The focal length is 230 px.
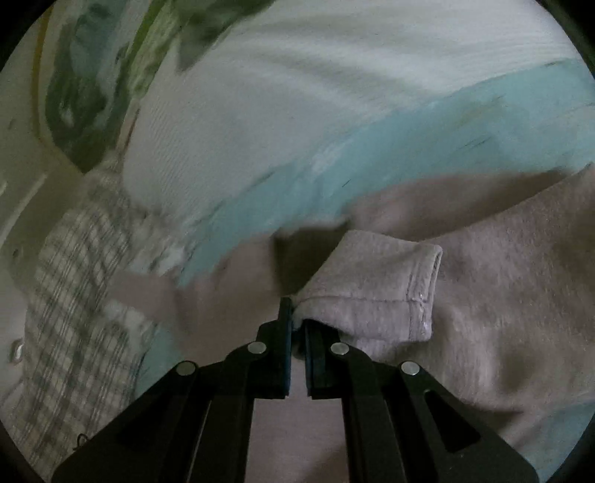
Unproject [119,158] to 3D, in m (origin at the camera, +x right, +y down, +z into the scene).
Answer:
(-0.673, -0.329, 0.630)

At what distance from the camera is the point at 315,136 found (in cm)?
36.3

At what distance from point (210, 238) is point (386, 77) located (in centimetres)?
49.8

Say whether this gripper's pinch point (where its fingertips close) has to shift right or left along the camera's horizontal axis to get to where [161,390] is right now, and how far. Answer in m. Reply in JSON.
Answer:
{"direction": "left", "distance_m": 0.043}

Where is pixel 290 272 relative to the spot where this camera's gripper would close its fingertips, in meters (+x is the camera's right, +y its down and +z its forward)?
(-0.008, -0.003, 0.157)

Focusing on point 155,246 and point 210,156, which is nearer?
point 210,156

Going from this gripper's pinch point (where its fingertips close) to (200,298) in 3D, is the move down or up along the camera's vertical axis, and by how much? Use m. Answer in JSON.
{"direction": "down", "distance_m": 0.074}

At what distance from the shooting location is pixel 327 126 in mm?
338

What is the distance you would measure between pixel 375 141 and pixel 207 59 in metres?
0.310

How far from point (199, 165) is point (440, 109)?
47.9 centimetres

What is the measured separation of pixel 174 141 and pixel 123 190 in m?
0.384

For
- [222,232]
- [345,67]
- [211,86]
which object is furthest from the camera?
[222,232]

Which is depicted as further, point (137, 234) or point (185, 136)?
point (137, 234)

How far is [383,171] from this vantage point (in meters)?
0.271

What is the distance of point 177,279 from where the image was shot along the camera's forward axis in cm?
57.7

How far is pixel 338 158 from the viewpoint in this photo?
339 mm

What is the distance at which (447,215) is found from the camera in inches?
6.36

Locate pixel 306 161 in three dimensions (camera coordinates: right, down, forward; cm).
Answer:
(1.8, -15.3, 39.8)

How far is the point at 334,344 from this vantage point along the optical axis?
0.258 feet

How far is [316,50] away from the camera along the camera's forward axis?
23.7cm

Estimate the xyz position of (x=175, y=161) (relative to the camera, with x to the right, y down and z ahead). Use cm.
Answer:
(-28.4, -19.8, 45.9)

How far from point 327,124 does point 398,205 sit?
8.26 inches

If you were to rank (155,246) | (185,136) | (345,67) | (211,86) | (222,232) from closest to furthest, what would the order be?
1. (345,67)
2. (211,86)
3. (185,136)
4. (222,232)
5. (155,246)

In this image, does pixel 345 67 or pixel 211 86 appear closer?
pixel 345 67

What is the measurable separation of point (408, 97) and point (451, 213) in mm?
220

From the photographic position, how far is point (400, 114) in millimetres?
272

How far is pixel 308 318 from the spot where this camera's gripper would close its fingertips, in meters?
0.031
